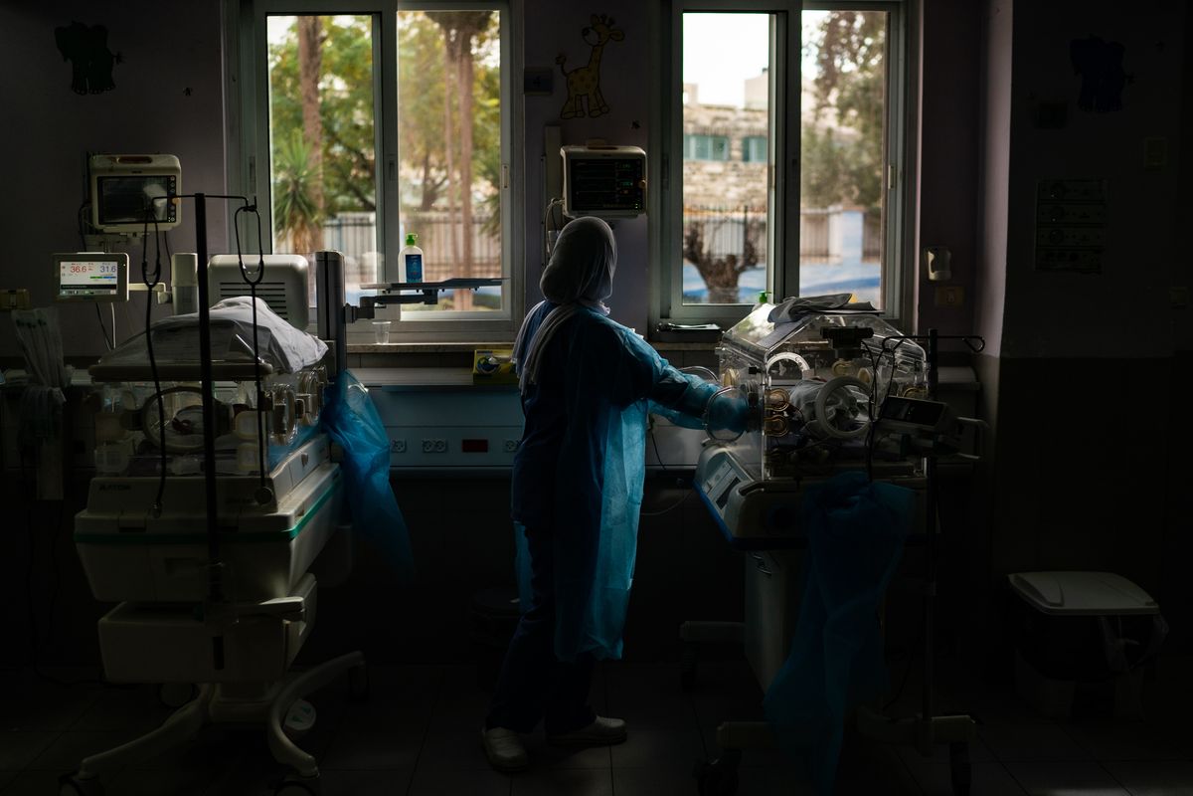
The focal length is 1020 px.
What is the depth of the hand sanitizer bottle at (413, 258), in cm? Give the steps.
Edges: (411, 232), (412, 283)
Physical span: about 17.2 cm
Span in pixels = sqrt((412 - 411)^2 + (283 - 232)^2) = 51 px
Depth = focal length * physical span / span in pixels = 1020 * 17.2 / 51 = 344.0 cm
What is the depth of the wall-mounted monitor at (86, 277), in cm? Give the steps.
Edges: (54, 276), (128, 276)
Physical span: about 22.3 cm
Span in pixels = 128 - 54 = 74 px
Depth = focal length * physical span / span in pixels = 1020 * 22.3 / 74 = 307.4 cm
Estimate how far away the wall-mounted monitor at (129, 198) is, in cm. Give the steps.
Edges: (89, 193), (180, 193)
Physical span: about 28.5 cm
Span in pixels = 180 - 89 = 91 px
Depth = focal length * physical span / span in pixels = 1020 * 28.5 / 91 = 319.5 cm
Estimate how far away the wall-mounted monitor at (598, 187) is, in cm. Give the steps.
Edges: (561, 182), (647, 182)
Physical span: about 27.0 cm
Span in pixels = 647 - 561 = 86 px
Depth = focal length * physical span / span in pixels = 1020 * 27.0 / 86 = 320.2 cm
